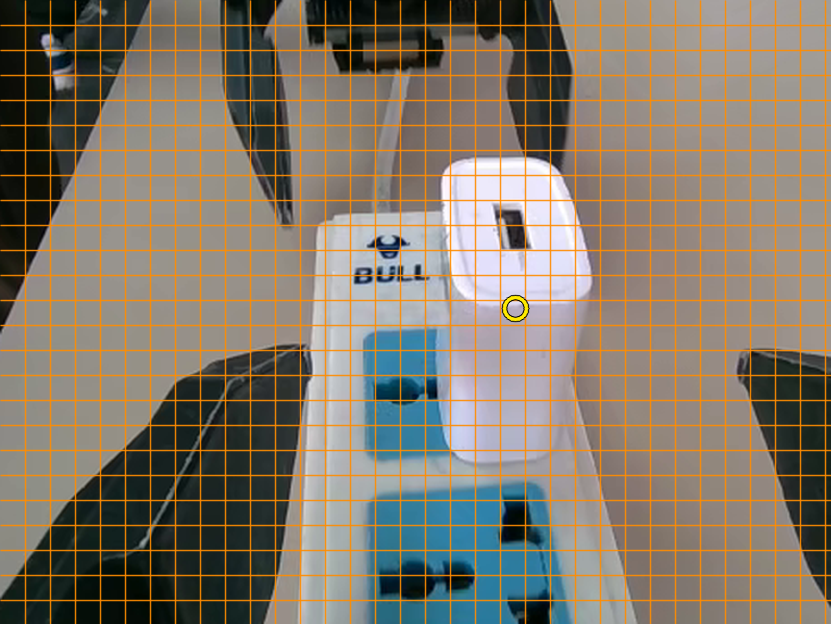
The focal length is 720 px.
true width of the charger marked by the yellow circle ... 23 mm.
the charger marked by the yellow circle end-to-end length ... 59 mm.
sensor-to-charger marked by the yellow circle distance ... 115 mm.
